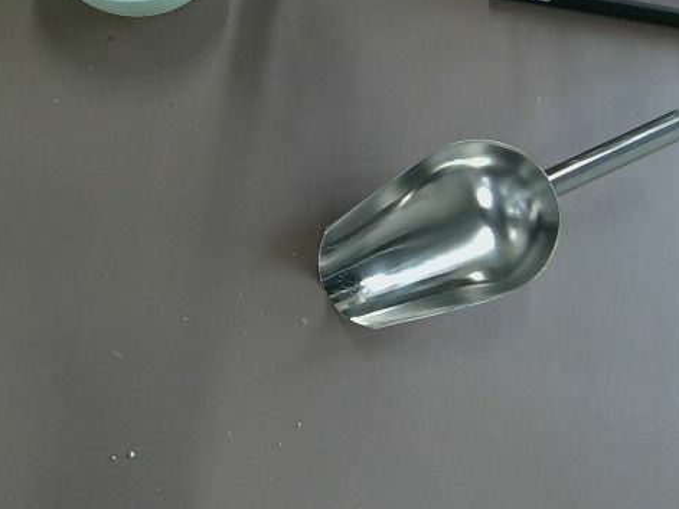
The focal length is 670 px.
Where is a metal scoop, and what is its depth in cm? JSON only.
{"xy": [453, 234], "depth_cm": 41.8}
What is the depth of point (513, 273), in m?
0.410
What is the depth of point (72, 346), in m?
0.418
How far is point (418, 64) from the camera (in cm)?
47.0
